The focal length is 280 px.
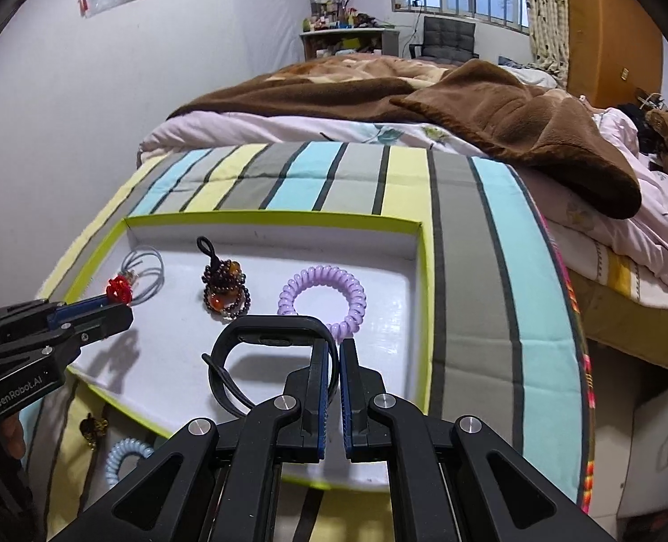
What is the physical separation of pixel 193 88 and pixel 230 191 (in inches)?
57.32

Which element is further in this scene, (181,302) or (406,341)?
(181,302)

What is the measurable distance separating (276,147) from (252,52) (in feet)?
5.835

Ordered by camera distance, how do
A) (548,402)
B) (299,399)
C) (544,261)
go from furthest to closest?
(544,261), (548,402), (299,399)

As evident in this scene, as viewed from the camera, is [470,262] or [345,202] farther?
[345,202]

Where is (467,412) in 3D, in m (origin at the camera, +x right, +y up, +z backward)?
(0.071, -0.075, -0.120)

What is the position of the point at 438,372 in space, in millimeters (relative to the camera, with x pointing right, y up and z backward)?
(58, -56, -138)

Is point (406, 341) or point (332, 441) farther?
point (406, 341)

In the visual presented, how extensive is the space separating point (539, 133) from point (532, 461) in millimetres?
480

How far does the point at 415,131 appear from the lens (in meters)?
0.423

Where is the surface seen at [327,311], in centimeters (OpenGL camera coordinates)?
(-0.4, -2.5, -16.8)

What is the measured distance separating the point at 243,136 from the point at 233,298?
45.8 cm

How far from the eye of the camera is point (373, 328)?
0.521 feet

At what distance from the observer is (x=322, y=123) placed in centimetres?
45.6

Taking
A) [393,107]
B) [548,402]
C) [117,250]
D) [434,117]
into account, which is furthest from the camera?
[393,107]

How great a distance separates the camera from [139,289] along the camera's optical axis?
0.193 m

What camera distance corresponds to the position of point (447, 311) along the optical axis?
0.162 meters

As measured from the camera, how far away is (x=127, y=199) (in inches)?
12.21

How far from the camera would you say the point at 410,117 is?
0.456 meters

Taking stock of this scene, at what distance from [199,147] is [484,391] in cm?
67.1

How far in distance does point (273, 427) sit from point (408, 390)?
3.63 inches

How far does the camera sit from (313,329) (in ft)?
0.411

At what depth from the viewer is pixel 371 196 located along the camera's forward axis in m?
0.244
